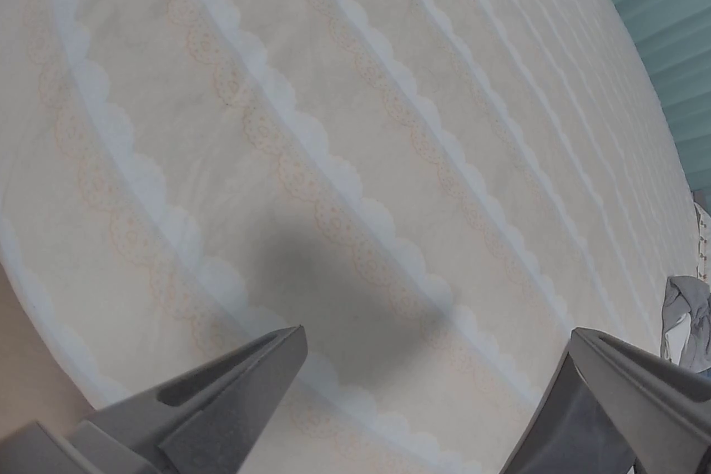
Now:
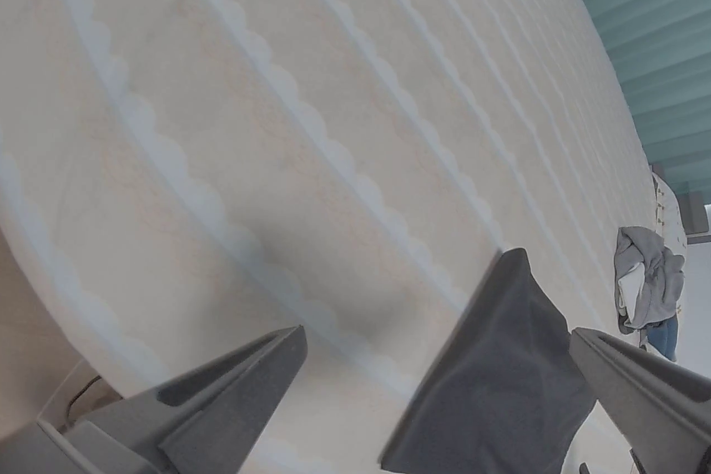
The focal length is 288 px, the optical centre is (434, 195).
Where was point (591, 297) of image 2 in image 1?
hidden
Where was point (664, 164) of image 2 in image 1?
[705, 191]
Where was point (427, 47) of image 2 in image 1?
[509, 137]
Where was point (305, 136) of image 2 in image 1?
[406, 275]
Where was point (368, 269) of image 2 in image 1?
[463, 392]
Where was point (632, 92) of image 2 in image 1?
[674, 119]
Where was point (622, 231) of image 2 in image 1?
[670, 280]
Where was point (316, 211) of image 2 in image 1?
[420, 351]
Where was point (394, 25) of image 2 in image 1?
[479, 117]
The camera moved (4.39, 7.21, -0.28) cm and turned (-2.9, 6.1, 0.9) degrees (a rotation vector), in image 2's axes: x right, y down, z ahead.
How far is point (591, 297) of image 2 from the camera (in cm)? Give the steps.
Match in image 1: hidden, so can't triangulate
Estimated depth ≈ 42.2 cm
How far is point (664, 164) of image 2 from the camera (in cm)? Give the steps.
Match in image 1: (705, 191)
Lens distortion: too large to triangulate
Estimated depth ≈ 146.3 cm
